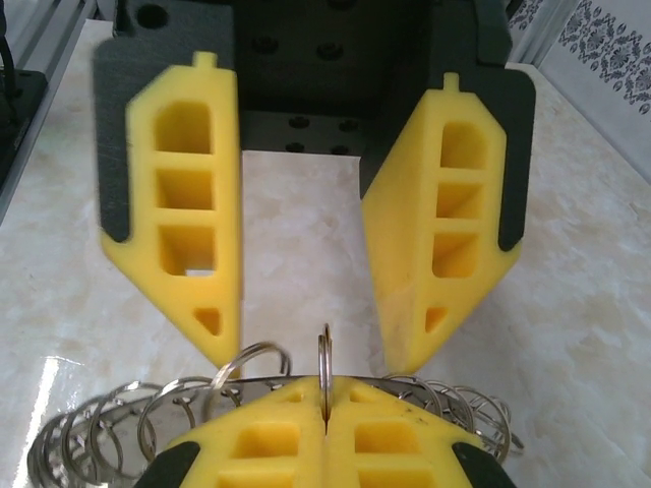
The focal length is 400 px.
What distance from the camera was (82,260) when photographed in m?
0.297

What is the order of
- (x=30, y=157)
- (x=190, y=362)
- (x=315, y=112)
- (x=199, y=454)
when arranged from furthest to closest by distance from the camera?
(x=30, y=157) > (x=190, y=362) > (x=315, y=112) > (x=199, y=454)

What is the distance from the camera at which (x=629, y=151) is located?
573 millimetres

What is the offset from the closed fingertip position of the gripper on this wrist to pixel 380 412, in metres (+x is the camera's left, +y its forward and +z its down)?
(-0.009, -0.020, -0.005)

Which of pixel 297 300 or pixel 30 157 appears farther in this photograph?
pixel 30 157

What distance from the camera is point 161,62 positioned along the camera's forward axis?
0.075 meters

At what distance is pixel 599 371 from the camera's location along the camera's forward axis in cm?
31.7

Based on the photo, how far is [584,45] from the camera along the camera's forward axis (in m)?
0.649

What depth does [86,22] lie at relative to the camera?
0.514m

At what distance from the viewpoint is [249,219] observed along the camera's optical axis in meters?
0.352

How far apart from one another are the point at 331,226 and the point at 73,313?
0.210 metres

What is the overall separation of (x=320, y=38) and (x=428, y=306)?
6.8 cm

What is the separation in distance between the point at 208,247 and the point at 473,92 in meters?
0.066

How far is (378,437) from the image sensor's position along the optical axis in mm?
71

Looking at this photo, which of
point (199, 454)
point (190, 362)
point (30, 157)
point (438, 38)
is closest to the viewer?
point (199, 454)

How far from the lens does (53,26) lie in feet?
1.627

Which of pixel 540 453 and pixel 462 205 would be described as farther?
pixel 540 453

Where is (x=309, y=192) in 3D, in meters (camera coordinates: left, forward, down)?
(0.016, 0.388, -0.054)

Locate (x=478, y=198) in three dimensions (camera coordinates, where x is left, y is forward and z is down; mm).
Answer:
(-34, 89, -11)

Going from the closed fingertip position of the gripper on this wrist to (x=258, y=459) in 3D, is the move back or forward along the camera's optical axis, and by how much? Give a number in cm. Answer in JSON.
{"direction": "back", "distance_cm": 3.4}

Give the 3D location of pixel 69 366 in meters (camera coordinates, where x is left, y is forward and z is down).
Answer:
(0.161, 0.248, 0.074)

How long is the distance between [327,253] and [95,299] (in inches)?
7.03

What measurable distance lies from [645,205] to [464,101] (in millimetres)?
533

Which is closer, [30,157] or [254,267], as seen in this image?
[254,267]

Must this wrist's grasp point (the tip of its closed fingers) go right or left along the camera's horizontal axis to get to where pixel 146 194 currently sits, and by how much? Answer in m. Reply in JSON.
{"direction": "left", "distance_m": 0.035}

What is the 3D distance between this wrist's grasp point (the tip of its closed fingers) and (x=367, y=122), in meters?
0.083

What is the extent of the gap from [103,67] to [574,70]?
0.797 m
